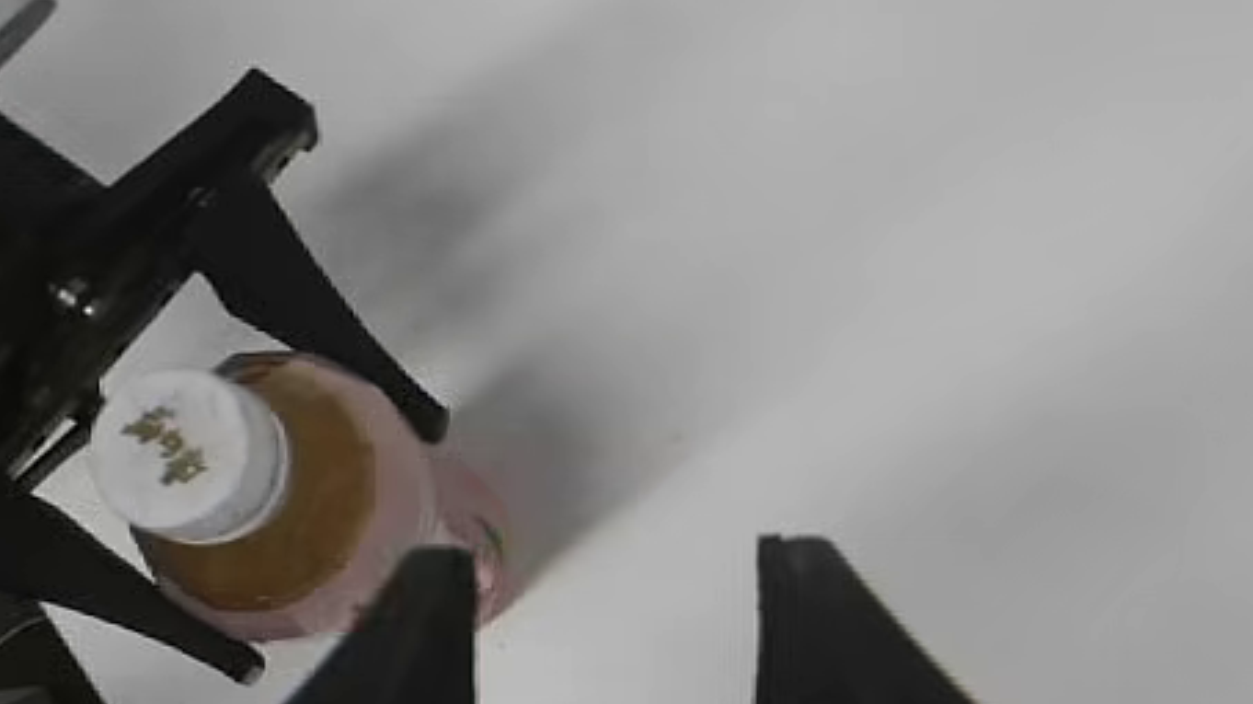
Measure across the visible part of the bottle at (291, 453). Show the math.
Physical size: about 5.8 cm
Opposite edges: (282, 354), (309, 632)
Size in pixels = sqrt((309 - 282)^2 + (632 - 354)^2) = 279 px
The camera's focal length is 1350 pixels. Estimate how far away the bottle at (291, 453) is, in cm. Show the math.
Depth = focal length * physical size / size in pixels = 1350 * 5.8 / 279 = 28.1 cm
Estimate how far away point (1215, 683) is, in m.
0.42
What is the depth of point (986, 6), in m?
0.48
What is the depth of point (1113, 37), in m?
0.47
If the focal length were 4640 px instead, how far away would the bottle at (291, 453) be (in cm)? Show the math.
Depth = focal length * physical size / size in pixels = 4640 * 5.8 / 279 = 96.5 cm
